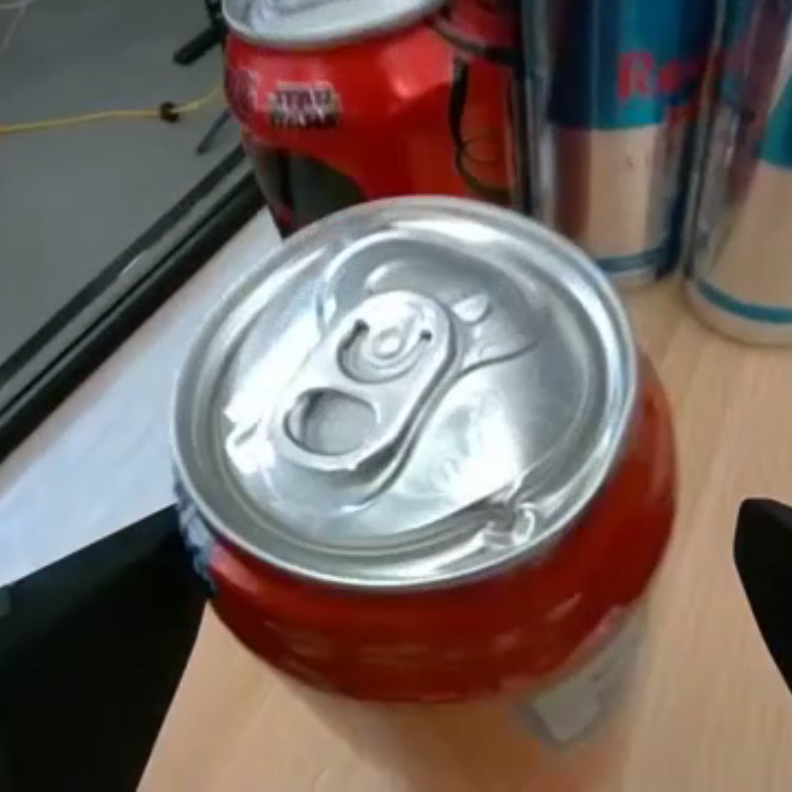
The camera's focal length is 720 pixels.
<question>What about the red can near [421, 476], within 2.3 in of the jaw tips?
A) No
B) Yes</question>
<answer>B</answer>
